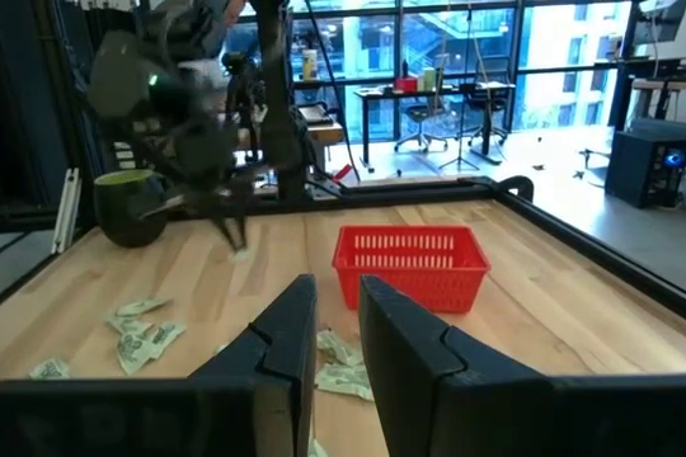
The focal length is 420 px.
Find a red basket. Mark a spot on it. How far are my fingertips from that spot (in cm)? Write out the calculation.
Where the fingertips would meet: pixel (346, 297), depth ≈ 10.9 cm
Red basket: pixel (419, 254), depth ≈ 49.9 cm
Forward = object depth - fingertip depth = 49.9 - 10.9 = 39.0 cm
Right of the fingertips ≈ 12.6 cm
Down from the fingertips ≈ 1.5 cm
Total distance = √(forward² + right² + down²) = √(39.0² + 12.6² + 1.5²) = 41.0 cm
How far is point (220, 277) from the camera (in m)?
0.526
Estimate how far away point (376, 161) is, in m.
4.174
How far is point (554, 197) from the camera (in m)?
3.285
